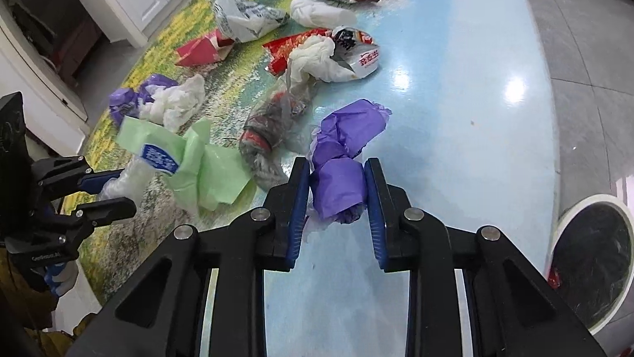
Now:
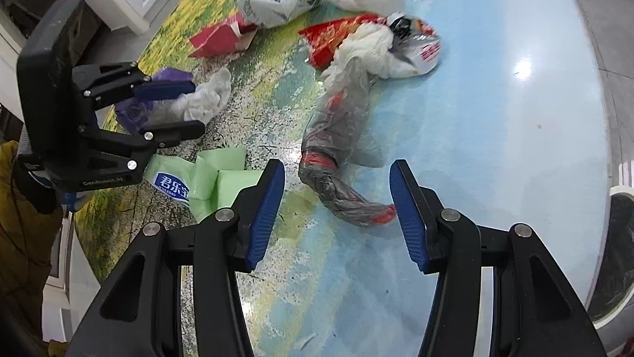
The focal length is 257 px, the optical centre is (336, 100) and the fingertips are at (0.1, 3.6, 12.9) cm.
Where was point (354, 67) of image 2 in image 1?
[297, 71]
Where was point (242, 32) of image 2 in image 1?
[220, 45]
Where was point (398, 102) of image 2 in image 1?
[337, 102]
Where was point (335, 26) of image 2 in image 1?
[292, 39]
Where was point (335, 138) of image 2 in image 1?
[271, 124]
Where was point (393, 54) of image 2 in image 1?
[336, 62]
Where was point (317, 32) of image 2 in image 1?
[278, 45]
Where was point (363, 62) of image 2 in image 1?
[306, 68]
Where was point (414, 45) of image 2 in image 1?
[356, 54]
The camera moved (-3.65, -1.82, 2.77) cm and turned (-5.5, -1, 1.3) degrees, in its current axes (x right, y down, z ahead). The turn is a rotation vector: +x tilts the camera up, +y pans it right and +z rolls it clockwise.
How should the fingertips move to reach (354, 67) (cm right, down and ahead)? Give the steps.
Same point in image 1: (297, 71)
Lens distortion: small
With the camera's turn undone = (297, 71) rotated by (5.5, 1, -1.3) degrees = (300, 47)
Parallax in x = 300 - 354 = -54 px
Pixels from centre = 300 - 336 = -36 px
Depth = (focal length · move right - pixels from centre · move ahead) / parallax = (257 · (-3.65) - (-36) · 2.77) / (-54) = (-938.05 - (-99.72)) / (-54) = -838.33 / (-54) = 15.5 cm
Right of the camera = (x - centre x) · depth / focal length = (354 - 336) · 15.5 / 257 = 1.1 cm
Down from the camera = (y - centre y) · depth / focal length = (67 - 100) · 15.5 / 257 = -2.0 cm
Offset = (right, down, depth) - fingertips = (1.1, -2.0, 15.5) - (0.1, 3.6, 12.9) = (1.0, -5.6, 2.6) cm
Would the fingertips close on that exact spot? no
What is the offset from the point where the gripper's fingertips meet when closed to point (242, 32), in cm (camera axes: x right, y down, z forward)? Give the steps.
Same point in image 1: (220, 45)
Lens distortion: too large to triangulate
Estimated depth ≈ 22.7 cm
Right of the camera ≈ -8.9 cm
Down from the camera ≈ -6.5 cm
Offset = (right, down, depth) - fingertips = (-8.9, -6.5, 22.7) - (0.1, 3.6, 12.9) = (-9.0, -10.1, 9.8) cm
Would the fingertips close on that exact spot? no
